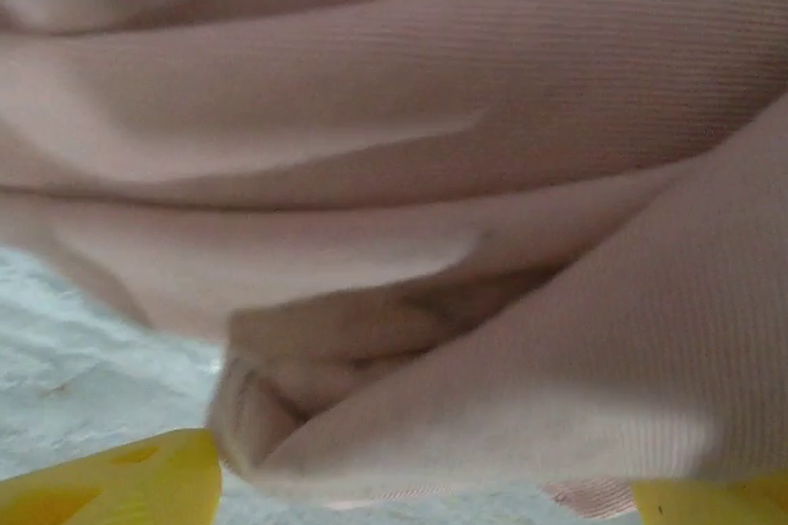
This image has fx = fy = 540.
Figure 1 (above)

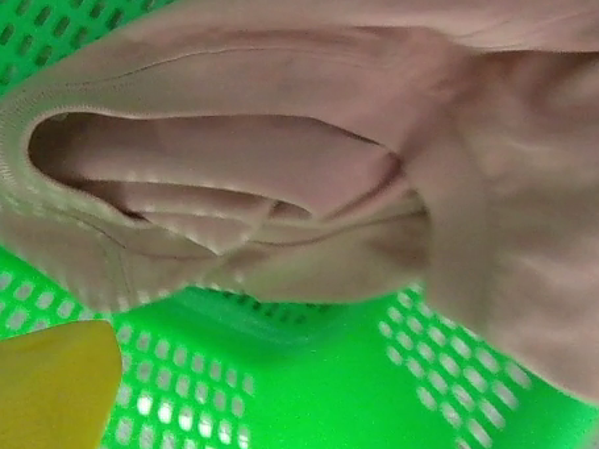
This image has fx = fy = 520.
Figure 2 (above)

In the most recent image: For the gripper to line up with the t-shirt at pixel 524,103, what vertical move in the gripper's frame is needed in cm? Up 1.9 cm.
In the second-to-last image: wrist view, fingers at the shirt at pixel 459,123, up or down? Up.
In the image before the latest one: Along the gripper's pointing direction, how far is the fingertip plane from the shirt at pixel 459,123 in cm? Approximately 2.5 cm.
